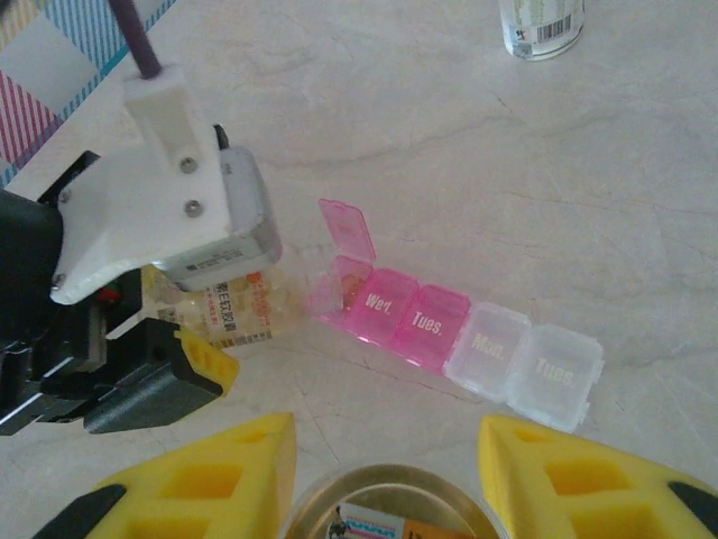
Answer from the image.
**Question:** I'm wondering how far the spot at <165, 484> is from the spot at <456, 302>.
a. 7 inches b. 3 inches
**Answer:** a

**Question:** Can you tell me which is farther away, the spot at <248, 64> or the spot at <435, 165>?
a. the spot at <248, 64> b. the spot at <435, 165>
**Answer:** a

**Question:** What is the distance between the camera and the spot at <131, 477>?
a. 7 inches b. 4 inches c. 11 inches d. 3 inches
**Answer:** d

**Question:** how much deeper in the frame is the spot at <456, 302> than the spot at <165, 484>
a. 2 inches b. 10 inches c. 6 inches d. 3 inches
**Answer:** c

**Question:** For this image, determine the depth of the spot at <209, 164>.
a. 12 inches b. 4 inches c. 6 inches d. 8 inches
**Answer:** c

